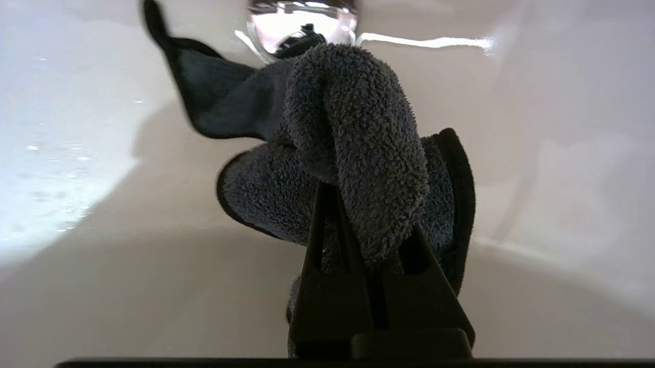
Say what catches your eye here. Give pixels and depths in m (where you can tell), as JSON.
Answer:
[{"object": "dark grey towel", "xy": [353, 133]}, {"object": "basin", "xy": [103, 256], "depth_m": 0.238}, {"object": "chrome drain plug", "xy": [302, 20], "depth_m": 0.203}]

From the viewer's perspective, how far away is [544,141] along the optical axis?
0.749 ft

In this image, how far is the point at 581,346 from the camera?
22.1 centimetres

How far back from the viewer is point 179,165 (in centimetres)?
23.3

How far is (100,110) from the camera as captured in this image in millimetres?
227

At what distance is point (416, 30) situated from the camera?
21.7cm

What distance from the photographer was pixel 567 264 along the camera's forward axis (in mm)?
242

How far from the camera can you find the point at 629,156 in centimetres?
22.2

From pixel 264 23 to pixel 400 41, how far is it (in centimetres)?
8.9

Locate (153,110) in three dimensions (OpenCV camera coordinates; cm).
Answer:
(-12.1, -5.4, 22.9)

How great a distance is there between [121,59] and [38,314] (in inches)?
7.08

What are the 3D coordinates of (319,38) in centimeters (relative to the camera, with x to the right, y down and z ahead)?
(-0.5, -9.2, 20.2)

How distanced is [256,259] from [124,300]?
0.10 metres

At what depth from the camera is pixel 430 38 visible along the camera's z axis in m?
0.22

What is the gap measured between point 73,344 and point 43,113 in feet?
0.51
